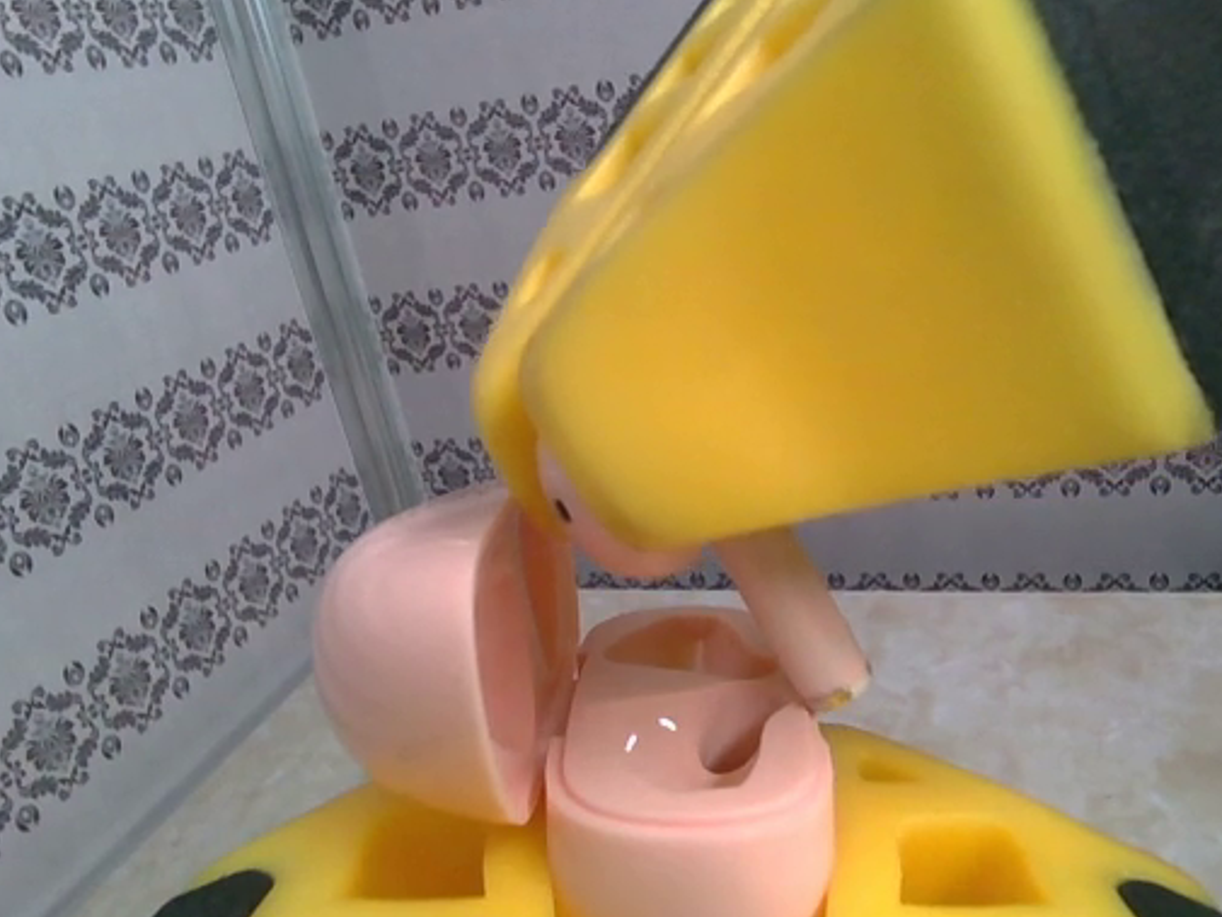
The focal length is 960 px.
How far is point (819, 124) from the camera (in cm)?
5.3
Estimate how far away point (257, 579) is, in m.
0.716
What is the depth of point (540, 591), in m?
0.083
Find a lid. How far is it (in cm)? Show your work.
Pixel: (446, 620)
Edges: (409, 794), (487, 484)
Size in pixels = sqrt((487 - 409)^2 + (794 - 484)^2) = 320 px
Physical size: about 2.5 cm
Depth = focal length * physical size / size in pixels = 960 * 2.5 / 320 = 7.5 cm
